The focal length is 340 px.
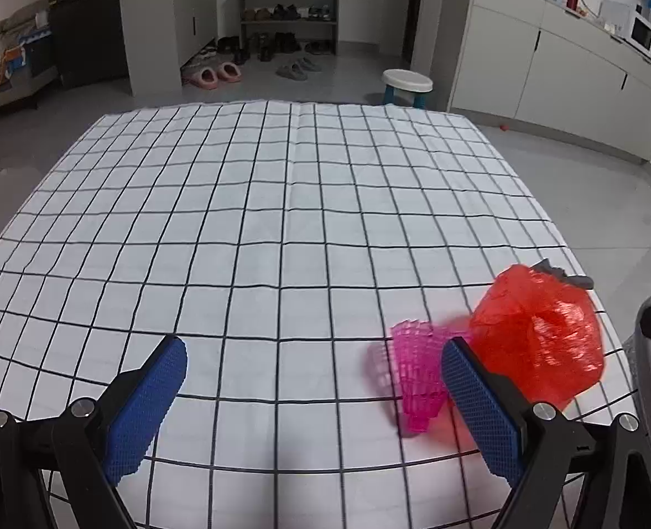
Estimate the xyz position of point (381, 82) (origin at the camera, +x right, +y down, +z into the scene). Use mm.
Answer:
(374, -1181, 1964)

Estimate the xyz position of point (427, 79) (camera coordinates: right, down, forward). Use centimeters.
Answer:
(52.5, -92.3, 147.2)

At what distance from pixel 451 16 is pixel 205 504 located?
1.912 m

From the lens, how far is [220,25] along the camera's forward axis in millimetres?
2289

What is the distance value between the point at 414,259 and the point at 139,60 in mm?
2056

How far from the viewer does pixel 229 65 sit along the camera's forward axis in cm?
182.9

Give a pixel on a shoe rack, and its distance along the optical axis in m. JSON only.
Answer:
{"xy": [288, 17], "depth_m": 2.135}

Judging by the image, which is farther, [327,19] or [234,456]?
[327,19]

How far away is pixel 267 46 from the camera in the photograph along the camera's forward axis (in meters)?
2.215

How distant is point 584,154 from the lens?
1.619m

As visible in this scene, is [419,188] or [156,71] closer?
[419,188]

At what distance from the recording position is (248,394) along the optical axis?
0.206 m

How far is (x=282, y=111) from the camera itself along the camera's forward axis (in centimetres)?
48.8

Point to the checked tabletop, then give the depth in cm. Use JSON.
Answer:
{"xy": [258, 219], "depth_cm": 31.8}

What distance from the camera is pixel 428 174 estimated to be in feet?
1.301

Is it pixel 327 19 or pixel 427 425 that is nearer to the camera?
pixel 427 425

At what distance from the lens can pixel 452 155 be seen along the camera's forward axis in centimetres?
44.0

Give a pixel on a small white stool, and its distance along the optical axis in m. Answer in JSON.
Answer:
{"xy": [406, 84], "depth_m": 1.407}

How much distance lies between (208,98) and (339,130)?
1.525 metres

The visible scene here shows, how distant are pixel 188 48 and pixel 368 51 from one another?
5.330 ft
